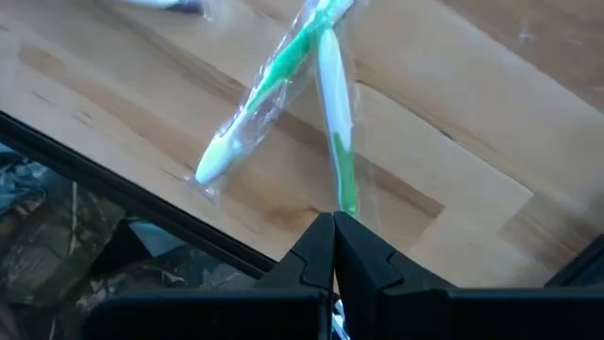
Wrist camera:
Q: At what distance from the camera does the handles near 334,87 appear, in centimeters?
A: Depth: 15.6 centimeters.
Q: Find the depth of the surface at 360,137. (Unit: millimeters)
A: Looks like 174 millimeters.
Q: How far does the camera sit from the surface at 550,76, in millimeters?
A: I'd say 153 millimeters.
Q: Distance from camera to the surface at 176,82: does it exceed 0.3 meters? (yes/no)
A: No.
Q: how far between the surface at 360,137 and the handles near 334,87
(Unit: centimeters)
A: Roughly 3.4 centimeters in a straight line.
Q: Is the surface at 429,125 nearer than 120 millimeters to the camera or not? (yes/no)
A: No.
